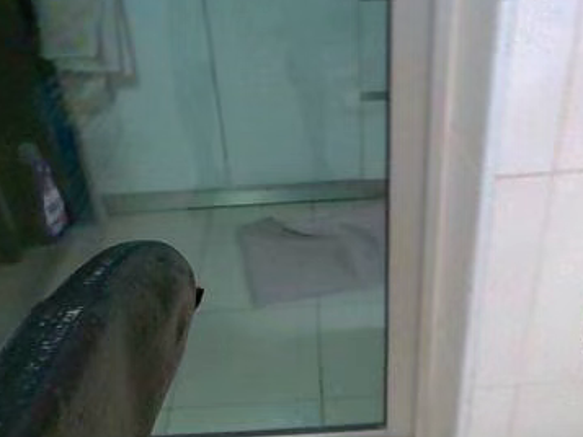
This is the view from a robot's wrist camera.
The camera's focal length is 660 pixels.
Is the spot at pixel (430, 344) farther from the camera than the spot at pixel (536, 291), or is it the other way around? The spot at pixel (430, 344).
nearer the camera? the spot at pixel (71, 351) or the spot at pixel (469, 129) The spot at pixel (71, 351).
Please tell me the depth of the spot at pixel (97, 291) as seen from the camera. Approximately 8.0 centimetres.
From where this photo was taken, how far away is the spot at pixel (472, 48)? Approximately 52.8 centimetres.
